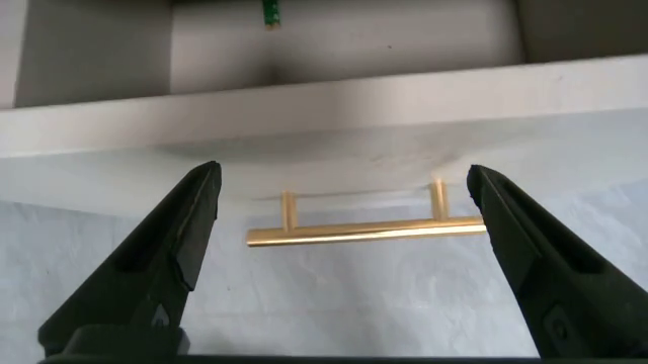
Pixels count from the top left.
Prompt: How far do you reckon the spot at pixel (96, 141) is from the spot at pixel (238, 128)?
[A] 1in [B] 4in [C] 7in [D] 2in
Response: D

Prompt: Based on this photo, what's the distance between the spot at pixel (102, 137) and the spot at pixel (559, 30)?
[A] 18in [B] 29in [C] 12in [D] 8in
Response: C

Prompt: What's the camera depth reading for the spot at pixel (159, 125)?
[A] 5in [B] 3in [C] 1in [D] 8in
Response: A

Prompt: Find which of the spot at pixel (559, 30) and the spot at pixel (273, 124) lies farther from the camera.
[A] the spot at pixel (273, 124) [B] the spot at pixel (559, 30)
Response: B

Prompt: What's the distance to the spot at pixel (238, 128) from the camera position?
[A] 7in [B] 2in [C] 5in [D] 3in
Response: C

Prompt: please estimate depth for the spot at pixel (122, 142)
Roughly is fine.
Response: 5in

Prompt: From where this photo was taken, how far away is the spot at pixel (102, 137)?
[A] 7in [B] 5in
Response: B

